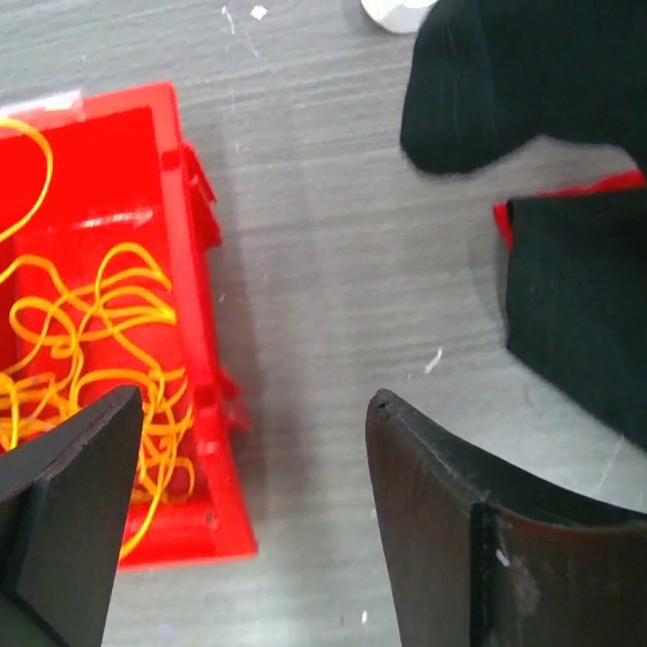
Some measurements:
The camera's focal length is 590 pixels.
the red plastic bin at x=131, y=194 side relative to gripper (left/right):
left
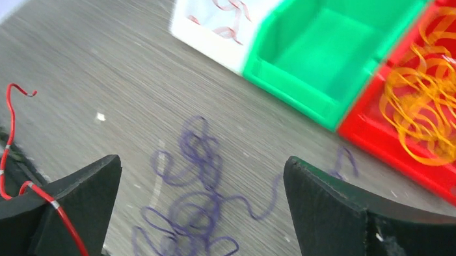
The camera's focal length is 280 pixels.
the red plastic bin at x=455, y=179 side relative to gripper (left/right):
right
